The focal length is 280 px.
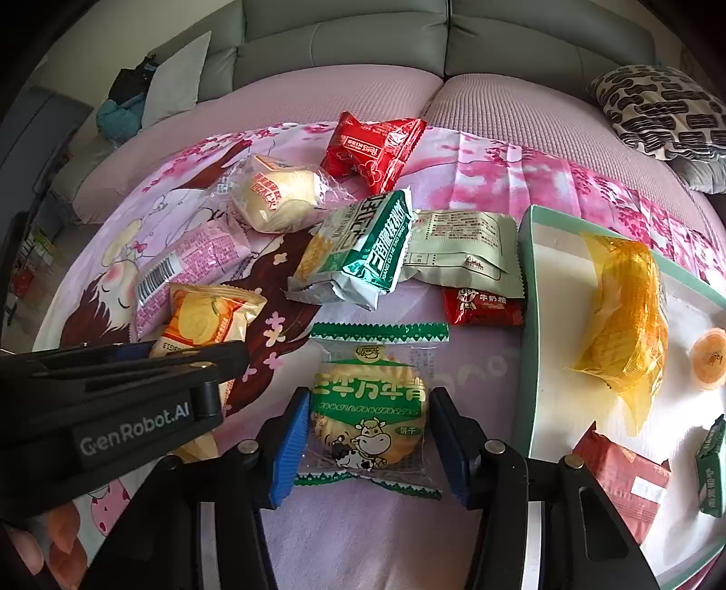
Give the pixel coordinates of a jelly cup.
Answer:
[710, 358]

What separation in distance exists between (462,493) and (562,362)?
9.4 centimetres

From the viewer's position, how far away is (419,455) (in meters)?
0.101

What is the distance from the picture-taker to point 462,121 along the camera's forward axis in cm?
29.9

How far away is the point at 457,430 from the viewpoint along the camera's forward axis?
0.275 feet

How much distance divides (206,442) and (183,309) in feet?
0.212

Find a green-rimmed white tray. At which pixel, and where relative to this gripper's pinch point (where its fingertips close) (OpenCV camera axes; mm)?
(532, 317), offset (74, -38, -17)

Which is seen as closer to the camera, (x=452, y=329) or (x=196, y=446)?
(x=196, y=446)

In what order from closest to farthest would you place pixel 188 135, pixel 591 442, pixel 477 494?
pixel 477 494 < pixel 591 442 < pixel 188 135

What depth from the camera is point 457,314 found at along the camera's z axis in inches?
5.23

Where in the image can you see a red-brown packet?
(622, 481)

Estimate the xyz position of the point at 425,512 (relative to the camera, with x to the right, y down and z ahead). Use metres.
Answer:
(0.025, 0.082, 0.097)

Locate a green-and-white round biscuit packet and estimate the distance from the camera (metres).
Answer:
(370, 400), 0.107 metres

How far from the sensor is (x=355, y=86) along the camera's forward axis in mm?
405

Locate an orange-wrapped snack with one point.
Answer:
(622, 317)

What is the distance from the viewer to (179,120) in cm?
58.2

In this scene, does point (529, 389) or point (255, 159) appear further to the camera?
point (255, 159)

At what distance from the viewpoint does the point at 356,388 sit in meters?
0.110

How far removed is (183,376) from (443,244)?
130mm

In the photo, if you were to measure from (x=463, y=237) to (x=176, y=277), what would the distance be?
17.1 centimetres

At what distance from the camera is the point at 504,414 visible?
11.3cm

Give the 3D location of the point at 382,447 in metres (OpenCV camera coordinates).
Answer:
(0.006, 0.049, 0.099)
